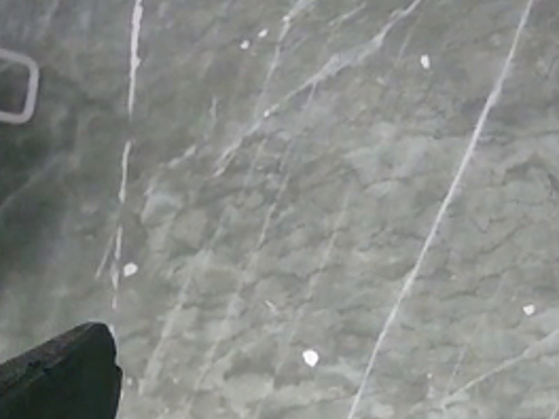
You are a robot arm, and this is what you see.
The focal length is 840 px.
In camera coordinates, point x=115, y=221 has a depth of 42.5cm.
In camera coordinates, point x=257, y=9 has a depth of 38.7cm.
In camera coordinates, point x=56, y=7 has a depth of 46.7cm.
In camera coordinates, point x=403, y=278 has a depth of 32.9cm.
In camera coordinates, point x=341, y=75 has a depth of 35.6cm.
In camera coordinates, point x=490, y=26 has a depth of 31.9cm.
